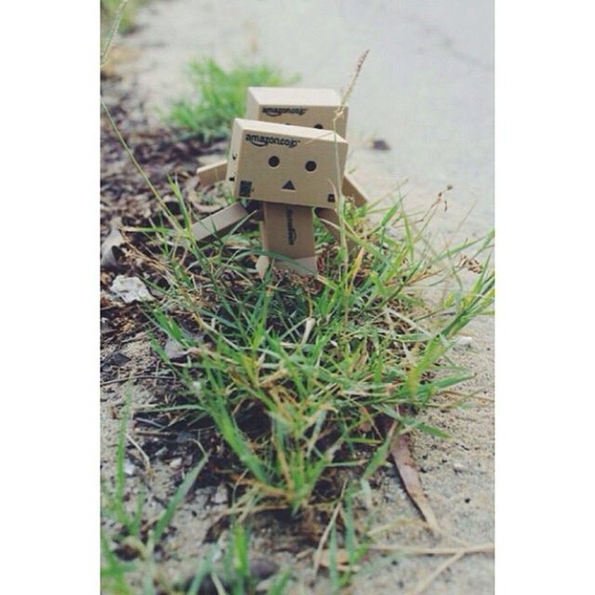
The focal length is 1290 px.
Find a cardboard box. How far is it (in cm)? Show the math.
Pixel: (285, 164)
Edges: (230, 154), (343, 172)
Apparent span = √((343 - 230)² + (172 - 154)²) = 114 px
True span ≈ 5.3 cm
Depth = focal length · true span / apparent span = 1290 · 5.3 / 114 = 60.0 cm
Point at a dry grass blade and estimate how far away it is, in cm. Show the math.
Pixel: (324, 538)
Edges: (314, 575), (339, 502)
Apparent span = √((339 - 314)² + (575 - 502)²) = 77 px
True span ≈ 3.0 cm
Depth = focal length · true span / apparent span = 1290 · 3.0 / 77 = 50.3 cm
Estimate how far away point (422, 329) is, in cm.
58.8
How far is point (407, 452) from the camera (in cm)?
55.0
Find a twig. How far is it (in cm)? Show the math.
Pixel: (434, 549)
Edges: (369, 548), (493, 550)
Apparent span = √((493 - 369)² + (550 - 548)²) = 124 px
True span ≈ 4.9 cm
Depth = focal length · true span / apparent span = 1290 · 4.9 / 124 = 51.0 cm
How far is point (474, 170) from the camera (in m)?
0.786
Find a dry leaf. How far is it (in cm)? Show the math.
Pixel: (412, 478)
Edges: (395, 435), (434, 532)
Apparent span = √((434 - 395)² + (532 - 435)²) = 105 px
True span ≈ 4.4 cm
Depth = focal length · true span / apparent span = 1290 · 4.4 / 105 = 54.1 cm
